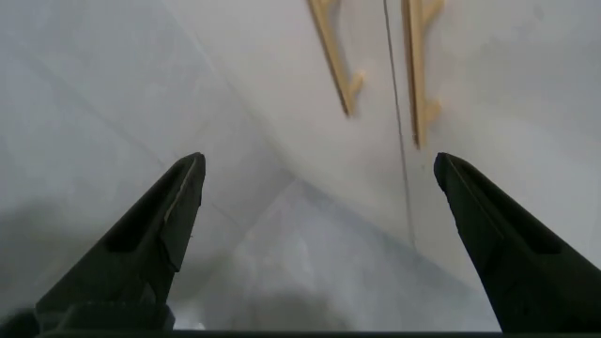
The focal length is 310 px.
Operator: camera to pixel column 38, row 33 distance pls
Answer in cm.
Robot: Roughly 41.8 cm.
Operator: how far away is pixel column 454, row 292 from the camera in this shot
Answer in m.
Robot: That's 0.686 m.
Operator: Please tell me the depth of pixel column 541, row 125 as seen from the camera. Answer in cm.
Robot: Its depth is about 20.5 cm.
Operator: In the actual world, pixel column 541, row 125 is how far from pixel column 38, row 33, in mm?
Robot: Around 574 mm.
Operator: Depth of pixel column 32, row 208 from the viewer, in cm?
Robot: Around 51.9 cm.
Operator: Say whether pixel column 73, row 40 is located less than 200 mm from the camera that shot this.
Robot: no
